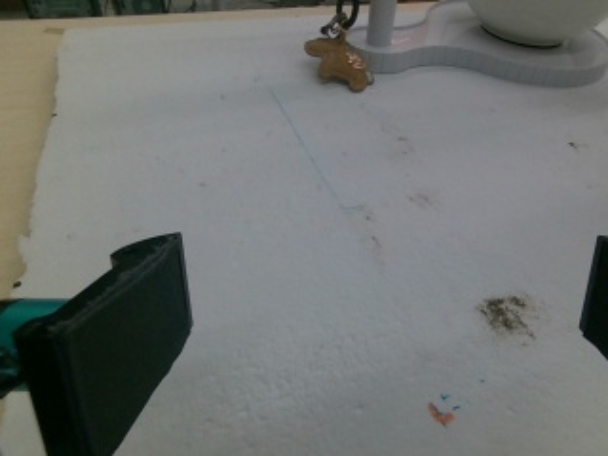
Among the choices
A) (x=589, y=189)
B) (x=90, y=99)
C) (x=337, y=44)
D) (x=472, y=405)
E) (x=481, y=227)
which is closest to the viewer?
(x=472, y=405)

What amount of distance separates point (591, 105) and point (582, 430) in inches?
10.23

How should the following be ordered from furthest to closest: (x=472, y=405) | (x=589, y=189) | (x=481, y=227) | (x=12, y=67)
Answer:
(x=12, y=67) → (x=589, y=189) → (x=481, y=227) → (x=472, y=405)

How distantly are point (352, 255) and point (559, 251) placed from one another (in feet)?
0.334

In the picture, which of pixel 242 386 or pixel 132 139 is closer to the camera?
pixel 242 386

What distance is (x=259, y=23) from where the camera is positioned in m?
0.374

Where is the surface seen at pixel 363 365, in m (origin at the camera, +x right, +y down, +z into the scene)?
(0.022, 0.050, 0.149)

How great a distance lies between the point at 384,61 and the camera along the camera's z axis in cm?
30.8

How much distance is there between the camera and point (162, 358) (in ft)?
0.262

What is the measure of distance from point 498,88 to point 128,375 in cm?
32.4

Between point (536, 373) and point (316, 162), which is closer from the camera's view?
point (536, 373)

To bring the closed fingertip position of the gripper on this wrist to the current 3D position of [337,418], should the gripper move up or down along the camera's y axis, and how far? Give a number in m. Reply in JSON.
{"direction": "down", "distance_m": 0.056}

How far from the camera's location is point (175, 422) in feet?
0.447

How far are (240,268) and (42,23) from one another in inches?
14.34

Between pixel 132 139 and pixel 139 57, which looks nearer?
pixel 132 139

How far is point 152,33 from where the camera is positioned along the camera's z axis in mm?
347

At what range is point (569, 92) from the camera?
30.5 centimetres

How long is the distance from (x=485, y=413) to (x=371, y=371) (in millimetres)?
42

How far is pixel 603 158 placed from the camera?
24.4cm

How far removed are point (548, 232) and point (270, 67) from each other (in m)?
0.224

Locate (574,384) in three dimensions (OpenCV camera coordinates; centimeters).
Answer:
(10.0, 5.8, 14.3)

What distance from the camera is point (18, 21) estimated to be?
39.7 centimetres

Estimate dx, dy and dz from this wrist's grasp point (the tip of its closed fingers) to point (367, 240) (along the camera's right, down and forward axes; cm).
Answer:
(0.9, -0.2, 8.0)

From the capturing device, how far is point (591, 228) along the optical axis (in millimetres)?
200

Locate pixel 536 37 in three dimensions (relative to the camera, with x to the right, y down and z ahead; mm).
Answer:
(189, -155, 316)

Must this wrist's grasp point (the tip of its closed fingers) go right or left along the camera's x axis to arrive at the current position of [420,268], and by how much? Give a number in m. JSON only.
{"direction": "right", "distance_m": 0.032}

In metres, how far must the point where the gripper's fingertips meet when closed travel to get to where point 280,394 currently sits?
0.065
